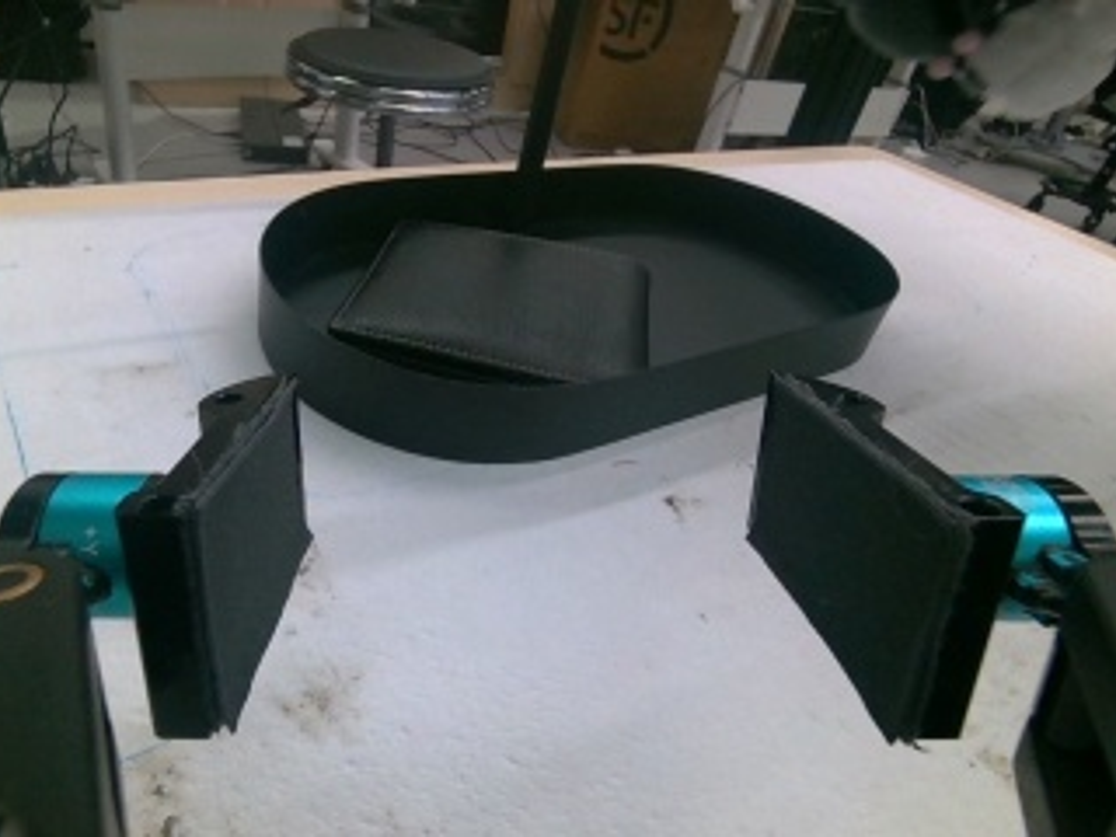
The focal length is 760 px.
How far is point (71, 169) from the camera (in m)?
1.787
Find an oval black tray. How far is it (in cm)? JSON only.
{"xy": [775, 287], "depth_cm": 38.4}
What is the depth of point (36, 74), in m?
2.178
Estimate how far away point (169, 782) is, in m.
0.151
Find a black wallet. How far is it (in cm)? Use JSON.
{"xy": [476, 305], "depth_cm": 28.8}
